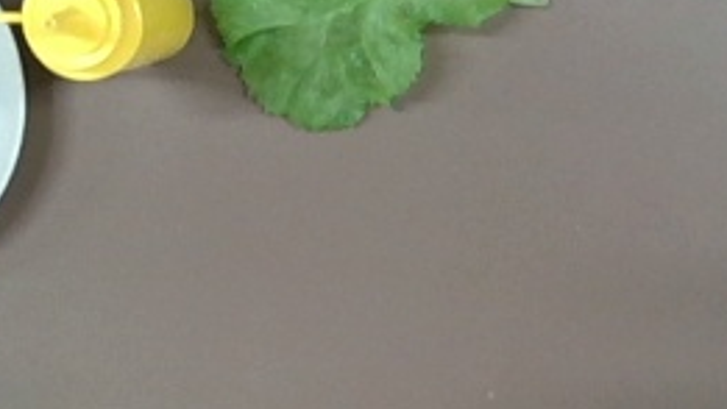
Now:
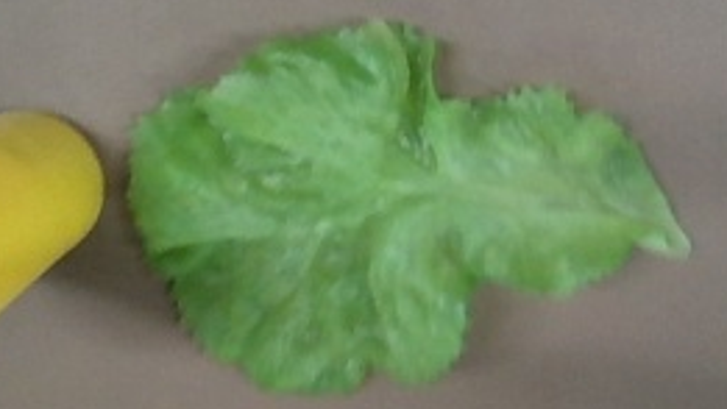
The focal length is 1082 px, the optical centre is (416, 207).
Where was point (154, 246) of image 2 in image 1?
[231, 38]
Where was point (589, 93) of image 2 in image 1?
out of view
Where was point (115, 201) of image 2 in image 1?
[202, 21]
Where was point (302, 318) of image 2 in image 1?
[323, 73]
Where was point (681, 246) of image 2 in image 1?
out of view
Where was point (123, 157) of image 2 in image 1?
out of view
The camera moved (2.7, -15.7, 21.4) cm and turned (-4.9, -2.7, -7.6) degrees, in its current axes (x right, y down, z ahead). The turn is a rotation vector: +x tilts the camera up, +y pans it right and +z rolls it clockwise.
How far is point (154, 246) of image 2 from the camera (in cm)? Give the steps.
In image 1: (231, 38)
Lens distortion: small
With the camera's turn undone = (231, 38) rotated by (4.9, 2.7, 7.6) degrees = (310, -77)
Parallax in y = -77 - 246 = -323 px
Pixels from centre = -77 - 207 = -284 px
Depth = (focal length × move down - pixels from centre × move ahead) / parallax = (1082 × (-15.7) - (-284) × 21.4) / (-323) = (-16987.4 - (-6077.6)) / (-323) = -10909.8 / (-323) = 33.8 cm
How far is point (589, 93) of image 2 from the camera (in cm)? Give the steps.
In image 1: out of view, so can't triangulate
Estimated depth ≈ 32.9 cm
